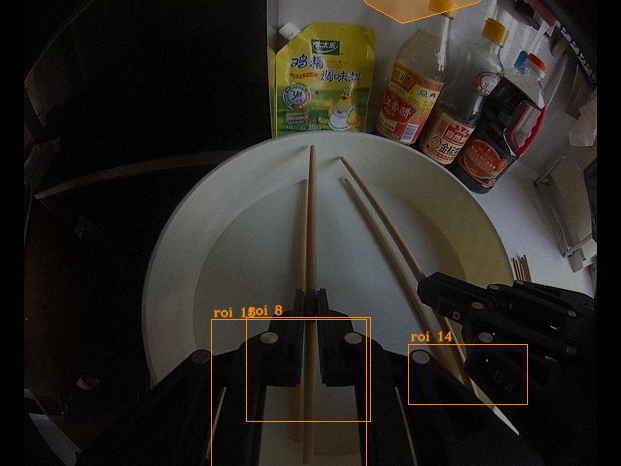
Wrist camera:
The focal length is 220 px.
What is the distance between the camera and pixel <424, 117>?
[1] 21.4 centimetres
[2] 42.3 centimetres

[1] 21.4 centimetres

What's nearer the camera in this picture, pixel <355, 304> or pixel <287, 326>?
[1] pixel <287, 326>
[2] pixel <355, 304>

[1] pixel <287, 326>

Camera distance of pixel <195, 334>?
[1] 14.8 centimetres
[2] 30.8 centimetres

[1] 14.8 centimetres

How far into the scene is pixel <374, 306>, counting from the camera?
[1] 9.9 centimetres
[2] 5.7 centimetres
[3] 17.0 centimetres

[3] 17.0 centimetres

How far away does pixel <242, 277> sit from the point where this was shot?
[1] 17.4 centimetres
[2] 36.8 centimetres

[1] 17.4 centimetres

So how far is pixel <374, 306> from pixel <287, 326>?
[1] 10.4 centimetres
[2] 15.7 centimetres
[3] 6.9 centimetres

[1] 10.4 centimetres

